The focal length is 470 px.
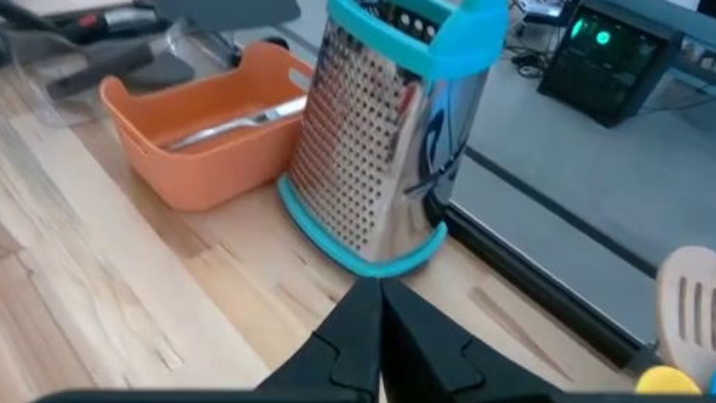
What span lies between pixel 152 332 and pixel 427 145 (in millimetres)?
242

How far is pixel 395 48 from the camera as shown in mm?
294

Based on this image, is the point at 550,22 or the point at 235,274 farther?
the point at 550,22

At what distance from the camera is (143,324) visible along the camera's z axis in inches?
13.31

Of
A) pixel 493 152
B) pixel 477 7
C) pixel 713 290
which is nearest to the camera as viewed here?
pixel 477 7

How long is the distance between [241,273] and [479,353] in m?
0.345

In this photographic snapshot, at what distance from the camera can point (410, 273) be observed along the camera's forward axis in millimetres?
427

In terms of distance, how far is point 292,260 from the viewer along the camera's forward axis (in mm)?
412

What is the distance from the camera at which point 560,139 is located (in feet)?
7.963

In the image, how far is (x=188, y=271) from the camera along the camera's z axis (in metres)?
0.380

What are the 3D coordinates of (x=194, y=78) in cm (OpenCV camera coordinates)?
(-19.6, -14.7, 55.2)

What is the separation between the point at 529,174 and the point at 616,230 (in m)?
0.421

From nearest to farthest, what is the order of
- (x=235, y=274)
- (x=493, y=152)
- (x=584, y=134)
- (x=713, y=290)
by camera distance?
(x=713, y=290) < (x=235, y=274) < (x=493, y=152) < (x=584, y=134)

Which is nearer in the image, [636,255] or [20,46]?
[20,46]

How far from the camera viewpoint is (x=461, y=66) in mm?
297

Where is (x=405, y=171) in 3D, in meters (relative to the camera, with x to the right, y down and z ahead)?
(0.034, -0.021, 0.341)

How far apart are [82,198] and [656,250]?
6.900 ft

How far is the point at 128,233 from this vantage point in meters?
0.396

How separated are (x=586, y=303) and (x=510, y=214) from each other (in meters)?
1.549

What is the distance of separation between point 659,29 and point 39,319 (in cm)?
281.0

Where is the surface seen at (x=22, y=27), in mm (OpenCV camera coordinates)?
(-318, -164, 429)

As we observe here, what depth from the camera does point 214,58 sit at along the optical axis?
54.3 cm

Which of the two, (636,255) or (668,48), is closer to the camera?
(636,255)
